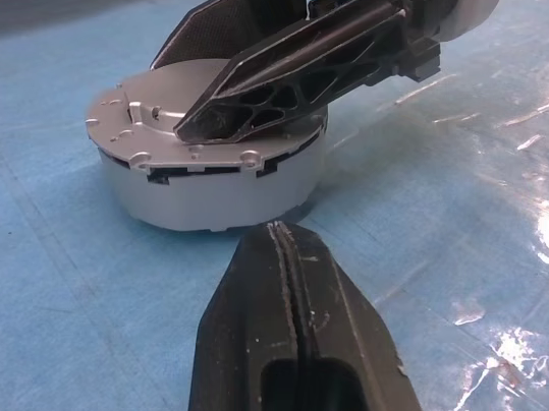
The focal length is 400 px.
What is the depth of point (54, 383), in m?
0.114
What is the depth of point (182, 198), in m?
0.135
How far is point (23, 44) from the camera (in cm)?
35.5
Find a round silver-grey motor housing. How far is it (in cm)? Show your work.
Location: (174, 185)
Edge pixels: (97, 144), (323, 144)
Size in the image = 323 - 97 = 226 px
Actual size ~ 7.9 cm
Depth = focal length * actual size / size in the image = 400 * 7.9 / 226 = 14.0 cm
